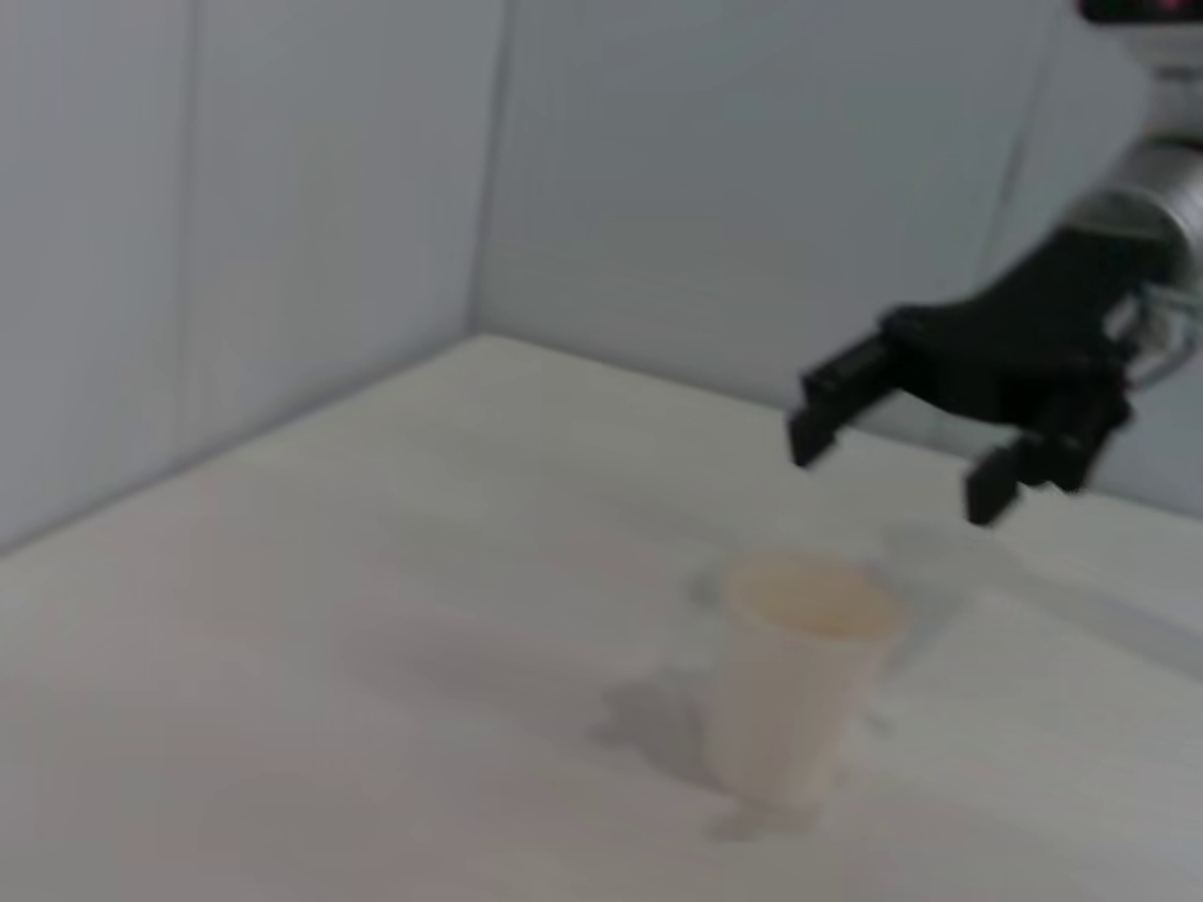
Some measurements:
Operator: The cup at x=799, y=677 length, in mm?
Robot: 102 millimetres
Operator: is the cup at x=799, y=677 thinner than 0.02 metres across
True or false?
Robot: false
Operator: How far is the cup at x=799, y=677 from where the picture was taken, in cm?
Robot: 41.7 centimetres
